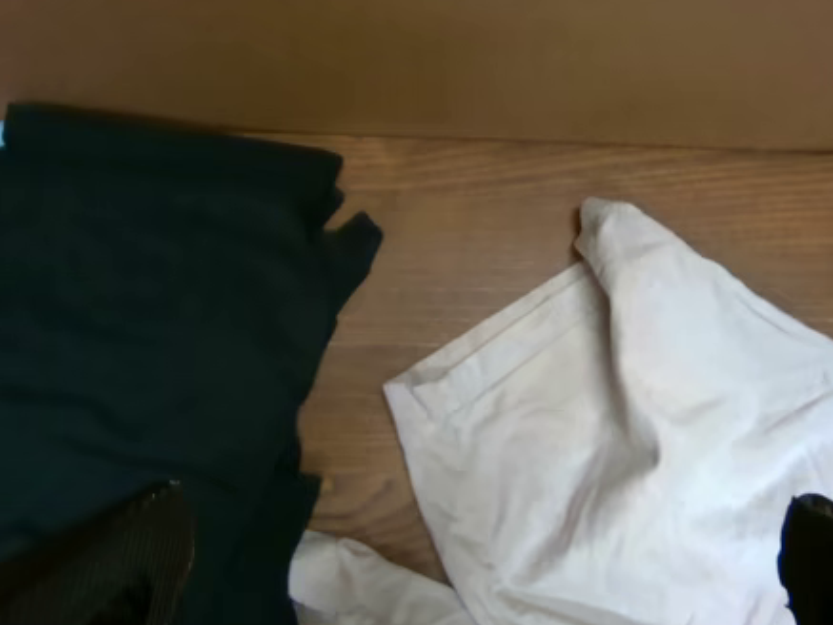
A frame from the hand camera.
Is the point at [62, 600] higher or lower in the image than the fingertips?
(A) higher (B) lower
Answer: B
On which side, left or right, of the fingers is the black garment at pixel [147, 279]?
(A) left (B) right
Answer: A
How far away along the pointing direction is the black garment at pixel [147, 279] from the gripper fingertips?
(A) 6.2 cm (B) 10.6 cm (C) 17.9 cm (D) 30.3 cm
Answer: D
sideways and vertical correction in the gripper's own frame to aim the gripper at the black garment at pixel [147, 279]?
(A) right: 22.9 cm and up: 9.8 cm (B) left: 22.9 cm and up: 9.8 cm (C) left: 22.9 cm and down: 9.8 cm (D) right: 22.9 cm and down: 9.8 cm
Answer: C
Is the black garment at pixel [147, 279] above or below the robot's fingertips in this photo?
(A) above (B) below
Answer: A
